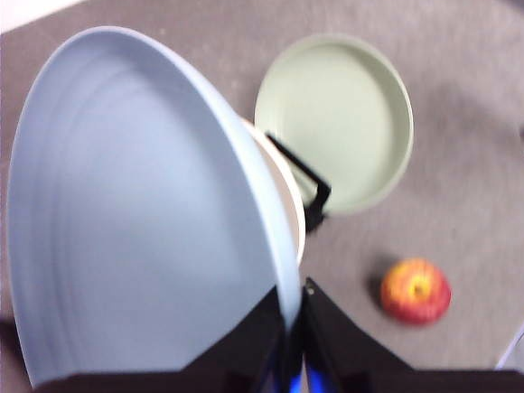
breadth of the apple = 7.2 centimetres
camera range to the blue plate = 17.7 centimetres
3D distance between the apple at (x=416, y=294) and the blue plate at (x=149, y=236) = 32.9 centimetres
